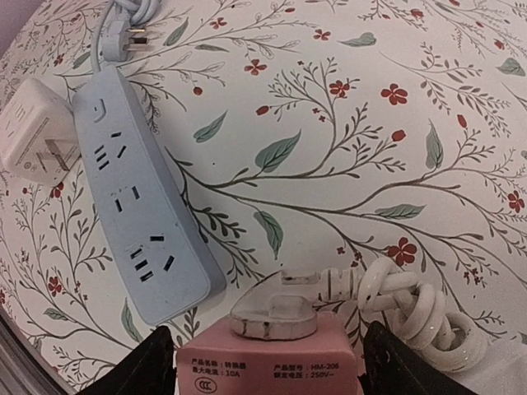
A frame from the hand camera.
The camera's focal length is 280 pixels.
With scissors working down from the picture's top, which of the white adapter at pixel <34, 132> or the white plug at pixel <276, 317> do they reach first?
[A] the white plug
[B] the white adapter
B
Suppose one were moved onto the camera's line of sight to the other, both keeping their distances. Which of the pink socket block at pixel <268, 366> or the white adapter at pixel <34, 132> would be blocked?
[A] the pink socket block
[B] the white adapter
B
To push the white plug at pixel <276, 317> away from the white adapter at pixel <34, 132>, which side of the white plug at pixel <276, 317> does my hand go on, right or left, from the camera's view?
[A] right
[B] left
B
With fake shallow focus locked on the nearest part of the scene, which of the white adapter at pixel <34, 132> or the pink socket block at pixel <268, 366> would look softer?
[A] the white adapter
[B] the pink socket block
A
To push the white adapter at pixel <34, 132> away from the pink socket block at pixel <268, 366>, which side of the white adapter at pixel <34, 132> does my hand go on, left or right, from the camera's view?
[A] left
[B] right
B
